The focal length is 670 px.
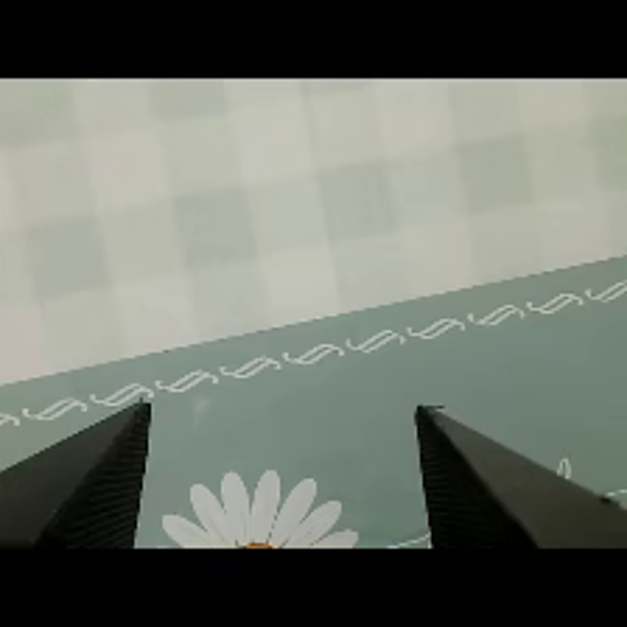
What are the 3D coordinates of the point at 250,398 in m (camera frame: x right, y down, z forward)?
(-0.022, 0.040, 0.358)

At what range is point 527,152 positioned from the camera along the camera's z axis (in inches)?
14.50

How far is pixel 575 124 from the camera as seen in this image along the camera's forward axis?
370 millimetres

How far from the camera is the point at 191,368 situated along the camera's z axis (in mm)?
354

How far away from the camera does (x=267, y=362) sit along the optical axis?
35.8cm

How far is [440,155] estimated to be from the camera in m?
0.363

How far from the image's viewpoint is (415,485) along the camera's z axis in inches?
14.49

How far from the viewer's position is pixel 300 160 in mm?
356

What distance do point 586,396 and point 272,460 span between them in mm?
180

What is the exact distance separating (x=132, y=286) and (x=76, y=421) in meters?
0.076

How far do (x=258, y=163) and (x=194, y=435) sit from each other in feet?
0.483

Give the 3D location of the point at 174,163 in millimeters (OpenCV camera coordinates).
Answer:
(-61, -83, 349)

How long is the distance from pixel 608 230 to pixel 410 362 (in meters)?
0.135

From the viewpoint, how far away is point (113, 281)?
34.9 centimetres

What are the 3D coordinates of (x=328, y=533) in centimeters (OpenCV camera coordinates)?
(2.0, 11.3, 36.4)

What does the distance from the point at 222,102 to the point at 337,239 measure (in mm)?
93

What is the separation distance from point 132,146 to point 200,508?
192 mm

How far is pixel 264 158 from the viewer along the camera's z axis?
1.161ft
